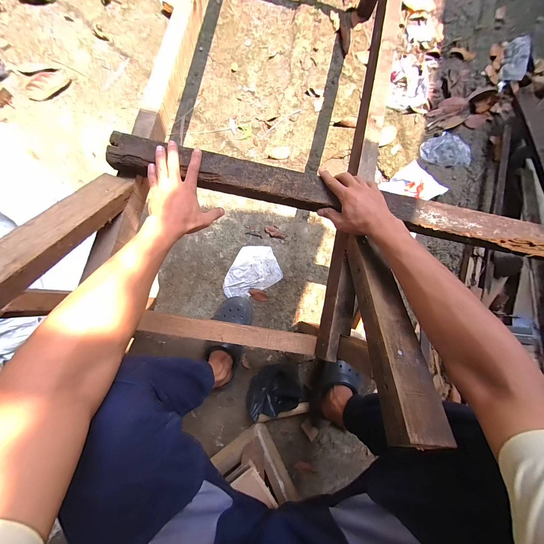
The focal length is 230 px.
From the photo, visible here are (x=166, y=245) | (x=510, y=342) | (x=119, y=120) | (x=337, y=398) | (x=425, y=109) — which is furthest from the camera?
(x=425, y=109)

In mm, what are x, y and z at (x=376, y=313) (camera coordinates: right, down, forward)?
(151, 60, 331)

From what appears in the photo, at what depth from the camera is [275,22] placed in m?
0.891

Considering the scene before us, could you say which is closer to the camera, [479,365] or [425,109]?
[479,365]

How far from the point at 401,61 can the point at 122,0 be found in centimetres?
106.3

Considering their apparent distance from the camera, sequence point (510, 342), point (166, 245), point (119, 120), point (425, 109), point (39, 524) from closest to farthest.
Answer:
1. point (39, 524)
2. point (510, 342)
3. point (166, 245)
4. point (119, 120)
5. point (425, 109)

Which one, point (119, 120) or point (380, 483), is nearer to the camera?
point (380, 483)

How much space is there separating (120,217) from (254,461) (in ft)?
2.050

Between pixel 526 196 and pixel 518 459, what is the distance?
1.069 metres

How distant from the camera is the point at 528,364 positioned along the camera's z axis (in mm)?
228

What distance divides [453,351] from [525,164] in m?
1.031

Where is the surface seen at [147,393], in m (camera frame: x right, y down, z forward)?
(-0.143, 0.139, 0.262)

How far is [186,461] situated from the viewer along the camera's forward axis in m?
0.299

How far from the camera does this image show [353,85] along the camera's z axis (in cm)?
88.2

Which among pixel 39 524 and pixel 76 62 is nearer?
pixel 39 524

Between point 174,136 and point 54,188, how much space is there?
397 mm

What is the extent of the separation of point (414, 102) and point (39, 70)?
1335 millimetres

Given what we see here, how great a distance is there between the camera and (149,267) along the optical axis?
0.293 meters

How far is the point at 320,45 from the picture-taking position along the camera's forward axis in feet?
2.910

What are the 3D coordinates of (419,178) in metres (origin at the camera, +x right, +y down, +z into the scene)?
(0.519, -0.330, 0.804)

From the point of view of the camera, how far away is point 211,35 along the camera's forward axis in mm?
850

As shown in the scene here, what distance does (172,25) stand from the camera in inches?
20.22

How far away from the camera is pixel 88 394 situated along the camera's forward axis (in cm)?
19.6
